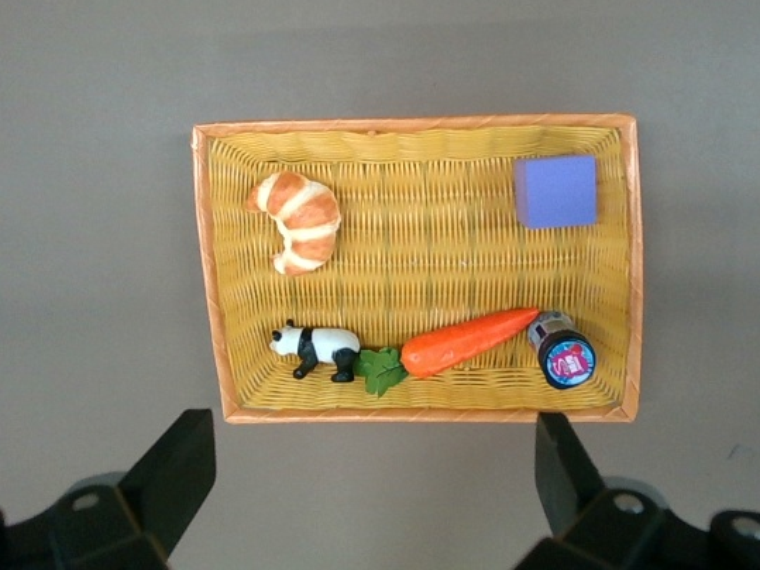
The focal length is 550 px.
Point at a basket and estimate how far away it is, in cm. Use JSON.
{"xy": [434, 249], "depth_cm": 55.3}
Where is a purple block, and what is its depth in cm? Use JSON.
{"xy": [553, 188], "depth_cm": 48.0}
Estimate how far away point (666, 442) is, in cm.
57.8
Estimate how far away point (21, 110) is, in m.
0.552
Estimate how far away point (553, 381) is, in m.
0.478
